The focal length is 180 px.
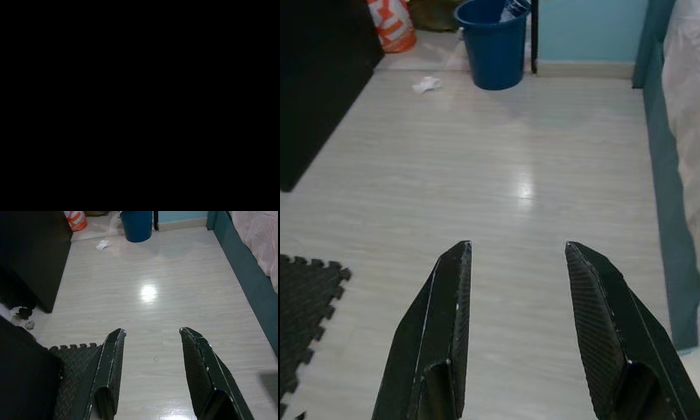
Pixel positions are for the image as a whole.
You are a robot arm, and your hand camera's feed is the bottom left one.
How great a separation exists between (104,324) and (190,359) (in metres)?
0.918

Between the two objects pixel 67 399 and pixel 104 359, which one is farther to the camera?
pixel 67 399

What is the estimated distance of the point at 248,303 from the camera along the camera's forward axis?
3.178ft

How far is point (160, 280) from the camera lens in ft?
3.733

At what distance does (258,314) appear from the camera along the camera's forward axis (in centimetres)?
90.1

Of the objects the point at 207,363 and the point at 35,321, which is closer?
the point at 207,363

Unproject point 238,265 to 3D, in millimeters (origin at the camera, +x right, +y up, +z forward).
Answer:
(571, 295, 1044)

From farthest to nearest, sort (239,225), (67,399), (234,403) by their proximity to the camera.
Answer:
(239,225)
(67,399)
(234,403)

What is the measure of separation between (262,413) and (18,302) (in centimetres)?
124.3

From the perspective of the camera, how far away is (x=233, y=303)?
0.979 meters

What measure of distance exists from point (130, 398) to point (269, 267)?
82.1 centimetres

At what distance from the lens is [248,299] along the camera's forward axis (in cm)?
97.8

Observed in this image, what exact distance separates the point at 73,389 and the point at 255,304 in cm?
97.8

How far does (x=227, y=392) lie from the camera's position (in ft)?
0.212

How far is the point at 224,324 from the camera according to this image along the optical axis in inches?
35.81

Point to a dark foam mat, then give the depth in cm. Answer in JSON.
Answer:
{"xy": [74, 363], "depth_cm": 87.2}

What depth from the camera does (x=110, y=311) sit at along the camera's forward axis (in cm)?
103.4

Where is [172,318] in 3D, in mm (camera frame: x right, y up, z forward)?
(169, -12, 961)
